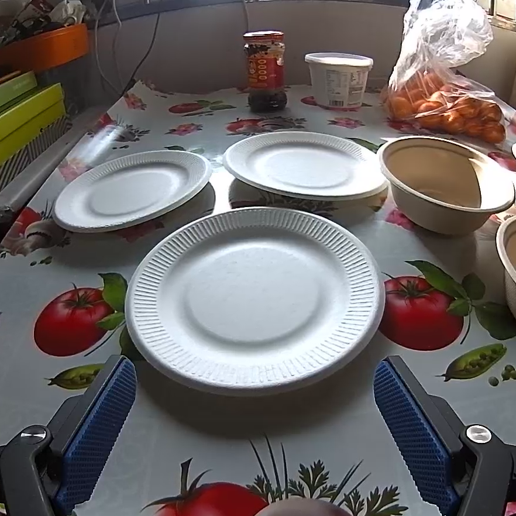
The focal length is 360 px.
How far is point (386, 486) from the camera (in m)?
0.143
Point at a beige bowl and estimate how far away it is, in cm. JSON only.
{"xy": [447, 188], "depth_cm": 32.1}
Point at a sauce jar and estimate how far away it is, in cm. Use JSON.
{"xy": [265, 48], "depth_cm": 48.8}
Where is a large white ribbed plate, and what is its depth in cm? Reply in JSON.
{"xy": [248, 298], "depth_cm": 24.7}
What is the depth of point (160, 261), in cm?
27.1
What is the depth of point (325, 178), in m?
0.360
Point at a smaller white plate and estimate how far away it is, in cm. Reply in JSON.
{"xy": [129, 190], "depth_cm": 37.6}
